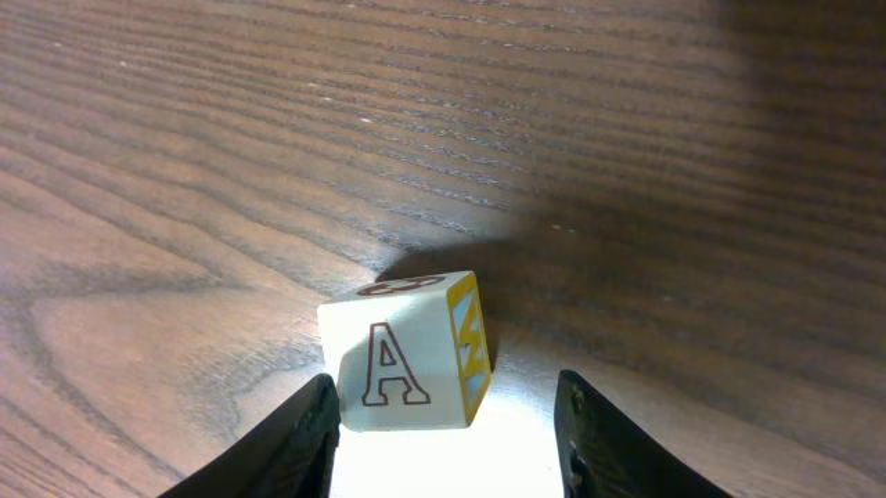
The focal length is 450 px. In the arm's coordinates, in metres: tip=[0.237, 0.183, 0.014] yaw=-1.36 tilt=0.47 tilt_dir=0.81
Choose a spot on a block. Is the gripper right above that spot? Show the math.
Block: at (402, 327)
Where the gripper would land: (437, 411)
Gap right in the image ≈ -0.007 m
Gap up in the image ≈ 0.018 m
Image right, in the arm's axes = (cos(yaw), sin(yaw)) = (cos(-1.36), sin(-1.36)) = (0.209, -0.978)
Image up, in the arm's axes = (-sin(yaw), cos(yaw)) = (0.978, 0.209)
Move = gap right · image right + gap up · image up = -0.007 · (0.209, -0.978) + 0.018 · (0.978, 0.209) = (0.016, 0.011) m
Target = tip + move = (0.237, 0.183) + (0.016, 0.011) = (0.253, 0.194) m
Length of the move = √(0.016² + 0.011²) = 0.019 m
Lined up (within 0.02 m)? 0.019 < 0.02, so yes
